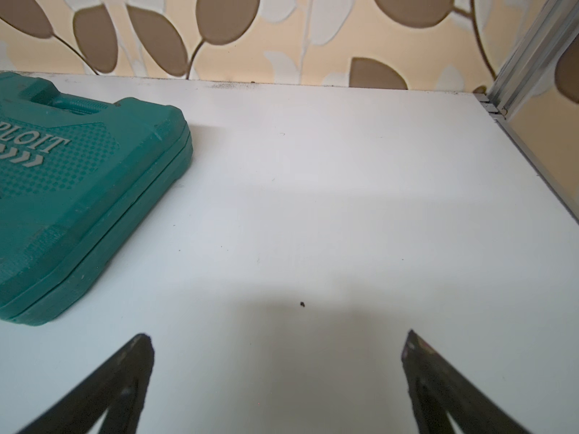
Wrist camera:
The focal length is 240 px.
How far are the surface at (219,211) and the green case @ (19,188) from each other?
138 mm
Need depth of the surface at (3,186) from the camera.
160 mm
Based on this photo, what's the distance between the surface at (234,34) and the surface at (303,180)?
271 mm
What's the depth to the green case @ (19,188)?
158 mm
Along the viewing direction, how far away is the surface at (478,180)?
270 mm
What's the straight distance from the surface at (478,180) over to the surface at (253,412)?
293 mm
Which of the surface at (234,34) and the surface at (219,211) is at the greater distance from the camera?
the surface at (234,34)
